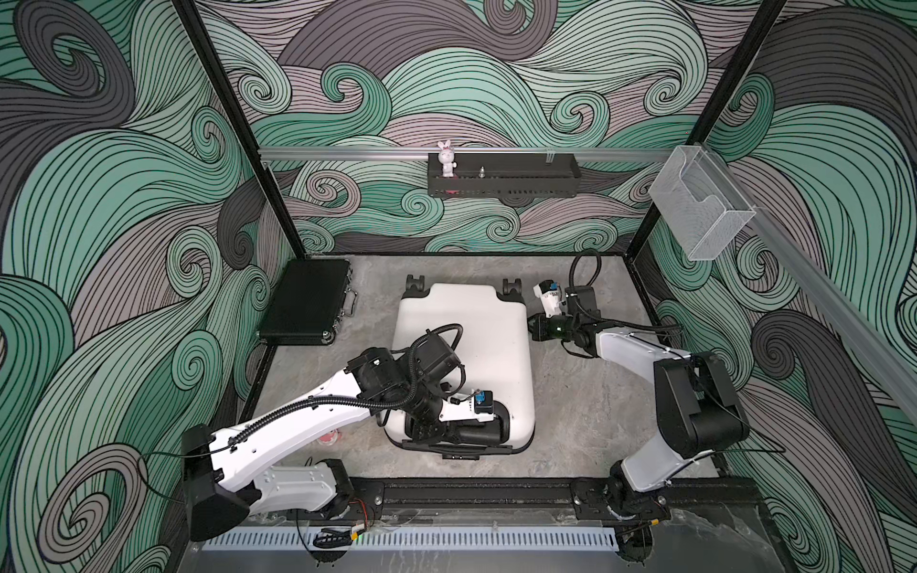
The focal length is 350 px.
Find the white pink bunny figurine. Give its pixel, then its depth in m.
(446, 154), 0.902 m
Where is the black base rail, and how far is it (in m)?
(374, 499), 0.746 m
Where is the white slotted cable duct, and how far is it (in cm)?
(291, 537), 70.9 cm
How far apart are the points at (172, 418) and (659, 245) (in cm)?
136.6
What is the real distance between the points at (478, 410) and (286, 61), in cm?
88.0
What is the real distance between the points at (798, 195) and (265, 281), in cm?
130.9
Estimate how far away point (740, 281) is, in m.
0.82
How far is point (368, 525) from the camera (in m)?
0.70
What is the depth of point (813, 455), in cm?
65.3
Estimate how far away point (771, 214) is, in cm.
73.3
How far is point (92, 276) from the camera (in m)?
0.55
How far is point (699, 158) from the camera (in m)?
0.90
